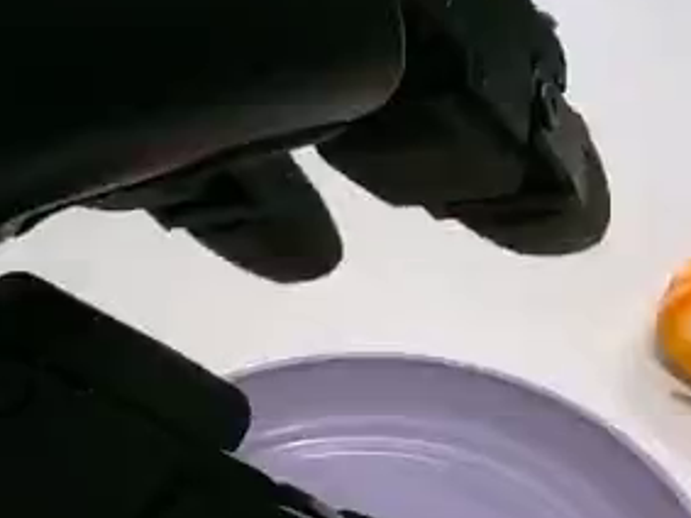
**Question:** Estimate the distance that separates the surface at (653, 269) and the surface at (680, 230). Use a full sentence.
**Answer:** distance from the surface at (653, 269) to the surface at (680, 230) is roughly 1.1 inches

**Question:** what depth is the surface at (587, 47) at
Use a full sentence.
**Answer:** The surface at (587, 47) has a depth from the camera of 19.0 inches.

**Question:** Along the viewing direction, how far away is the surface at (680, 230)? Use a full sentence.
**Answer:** In this image, the depth of the surface at (680, 230) is roughly 14.3 inches.

